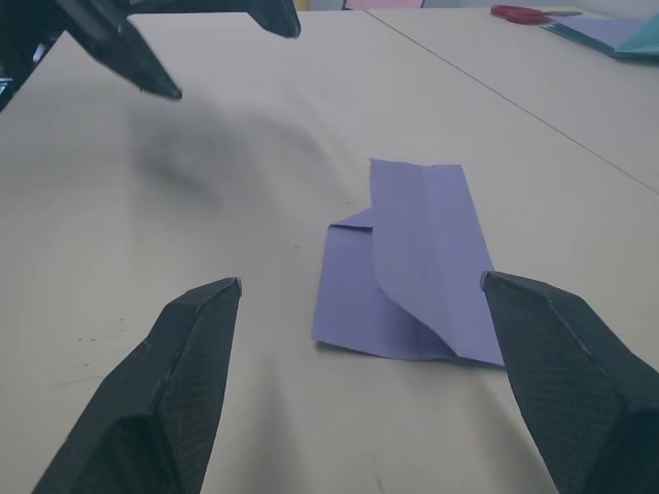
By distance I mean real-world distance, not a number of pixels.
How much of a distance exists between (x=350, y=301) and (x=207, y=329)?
0.084m

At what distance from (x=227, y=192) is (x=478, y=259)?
0.121m

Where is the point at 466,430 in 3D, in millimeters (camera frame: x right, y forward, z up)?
(42, 121, -56)

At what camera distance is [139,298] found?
0.483 ft

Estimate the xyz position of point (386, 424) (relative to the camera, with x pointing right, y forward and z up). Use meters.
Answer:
(0.017, 0.121, -0.054)

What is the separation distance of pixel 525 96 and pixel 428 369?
0.909 feet

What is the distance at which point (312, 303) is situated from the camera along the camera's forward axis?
5.98 inches

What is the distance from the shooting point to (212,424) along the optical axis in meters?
0.080

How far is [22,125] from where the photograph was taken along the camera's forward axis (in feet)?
0.760

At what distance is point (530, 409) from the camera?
79 millimetres

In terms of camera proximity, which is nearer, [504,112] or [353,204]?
[353,204]

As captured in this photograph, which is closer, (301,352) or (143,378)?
(143,378)

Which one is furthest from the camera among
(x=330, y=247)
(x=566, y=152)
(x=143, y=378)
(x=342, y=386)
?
(x=566, y=152)

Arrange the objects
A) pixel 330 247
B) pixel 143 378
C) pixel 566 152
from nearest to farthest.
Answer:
pixel 143 378 → pixel 330 247 → pixel 566 152

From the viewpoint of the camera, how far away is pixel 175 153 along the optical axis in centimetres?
21.9

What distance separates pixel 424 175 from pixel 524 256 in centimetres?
6.8

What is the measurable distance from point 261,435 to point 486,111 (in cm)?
27.0

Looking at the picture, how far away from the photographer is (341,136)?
0.807ft

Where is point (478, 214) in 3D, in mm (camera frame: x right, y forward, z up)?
(73, 199, 15)

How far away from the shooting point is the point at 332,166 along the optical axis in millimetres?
221

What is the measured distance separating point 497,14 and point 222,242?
0.524 metres

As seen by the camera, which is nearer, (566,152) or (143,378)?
(143,378)

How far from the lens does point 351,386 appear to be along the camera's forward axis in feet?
0.423
